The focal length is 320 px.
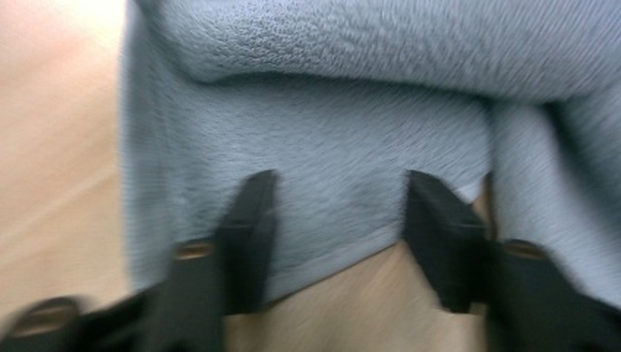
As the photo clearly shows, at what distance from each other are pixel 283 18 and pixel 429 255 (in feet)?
0.300

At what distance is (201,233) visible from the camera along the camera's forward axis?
3.80 inches

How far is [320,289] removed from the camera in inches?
4.42

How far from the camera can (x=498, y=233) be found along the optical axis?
0.349 feet

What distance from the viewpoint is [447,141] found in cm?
11.4

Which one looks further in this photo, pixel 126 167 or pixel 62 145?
pixel 62 145

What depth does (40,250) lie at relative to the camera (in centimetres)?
11.2

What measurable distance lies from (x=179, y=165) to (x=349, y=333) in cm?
8.0

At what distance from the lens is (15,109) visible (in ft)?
0.433

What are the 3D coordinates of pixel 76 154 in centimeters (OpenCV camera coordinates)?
(-9.4, -0.9, 12.6)

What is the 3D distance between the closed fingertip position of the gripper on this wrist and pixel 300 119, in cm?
3.1

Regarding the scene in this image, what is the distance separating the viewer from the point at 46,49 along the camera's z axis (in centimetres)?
14.4

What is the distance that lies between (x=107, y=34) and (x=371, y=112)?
131mm

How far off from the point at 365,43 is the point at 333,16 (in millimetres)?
14

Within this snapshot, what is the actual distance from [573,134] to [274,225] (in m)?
0.124

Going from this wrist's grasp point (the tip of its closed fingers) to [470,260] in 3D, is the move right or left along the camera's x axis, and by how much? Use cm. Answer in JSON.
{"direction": "right", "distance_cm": 2.6}

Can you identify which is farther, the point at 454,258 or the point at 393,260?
the point at 393,260

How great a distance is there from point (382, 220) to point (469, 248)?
3.3 cm

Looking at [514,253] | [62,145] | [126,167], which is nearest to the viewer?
[514,253]

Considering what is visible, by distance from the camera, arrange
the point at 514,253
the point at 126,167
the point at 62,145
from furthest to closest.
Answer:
the point at 62,145
the point at 126,167
the point at 514,253

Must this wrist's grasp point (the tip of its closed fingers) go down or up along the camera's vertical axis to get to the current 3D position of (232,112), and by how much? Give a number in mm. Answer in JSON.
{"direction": "up", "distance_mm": 30}

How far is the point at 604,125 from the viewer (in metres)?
0.122

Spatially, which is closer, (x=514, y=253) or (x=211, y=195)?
(x=514, y=253)

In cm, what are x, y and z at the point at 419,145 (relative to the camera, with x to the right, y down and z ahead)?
(3.9, -1.1, 11.3)

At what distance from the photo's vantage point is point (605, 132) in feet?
0.402

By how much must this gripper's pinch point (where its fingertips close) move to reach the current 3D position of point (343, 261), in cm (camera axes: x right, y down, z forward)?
(0.2, 2.3, 0.1)

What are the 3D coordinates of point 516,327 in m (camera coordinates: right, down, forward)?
(0.035, 0.026, 0.054)
